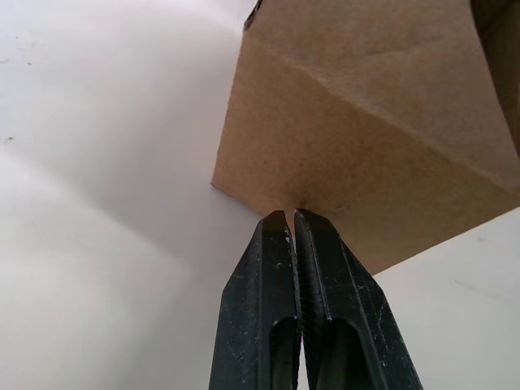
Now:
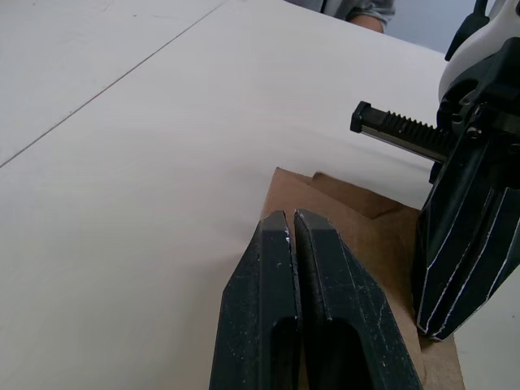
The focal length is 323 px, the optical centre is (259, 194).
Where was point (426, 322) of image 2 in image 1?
moved
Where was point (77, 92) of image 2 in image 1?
out of view
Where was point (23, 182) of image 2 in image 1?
out of view
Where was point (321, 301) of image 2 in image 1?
on the gripper
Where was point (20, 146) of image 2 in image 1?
out of view
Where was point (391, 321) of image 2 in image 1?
on the gripper
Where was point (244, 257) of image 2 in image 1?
on the gripper
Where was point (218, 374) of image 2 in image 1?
on the gripper
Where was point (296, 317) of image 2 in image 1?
on the gripper
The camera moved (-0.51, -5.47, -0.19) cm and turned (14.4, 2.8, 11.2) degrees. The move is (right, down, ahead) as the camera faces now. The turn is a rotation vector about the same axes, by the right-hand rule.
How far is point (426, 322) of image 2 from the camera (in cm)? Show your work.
Same point in image 1: it moved, so can't triangulate
Depth by eye ≈ 9.2 cm
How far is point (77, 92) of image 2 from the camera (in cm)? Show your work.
Same point in image 1: out of view, so can't triangulate
Depth by eye ≈ 24.8 cm
